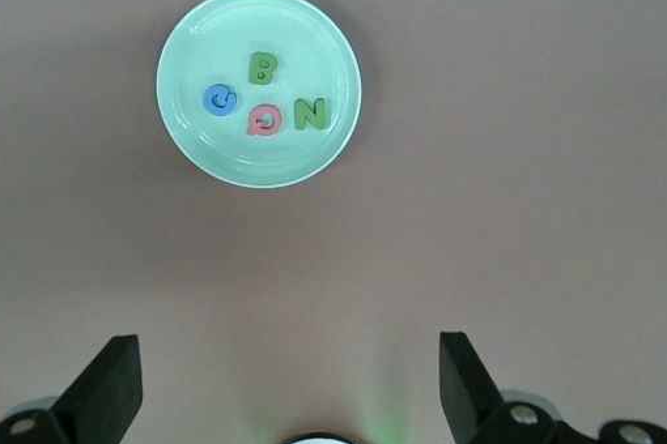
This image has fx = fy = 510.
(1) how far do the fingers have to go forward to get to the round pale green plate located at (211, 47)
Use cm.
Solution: 35.1 cm
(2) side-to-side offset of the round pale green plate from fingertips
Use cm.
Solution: left by 9.6 cm
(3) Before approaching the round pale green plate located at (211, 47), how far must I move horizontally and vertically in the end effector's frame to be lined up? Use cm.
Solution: left by 9.6 cm; up by 12.8 cm
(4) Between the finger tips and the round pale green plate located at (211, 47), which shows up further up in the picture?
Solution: the round pale green plate located at (211, 47)
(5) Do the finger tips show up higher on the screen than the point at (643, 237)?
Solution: no
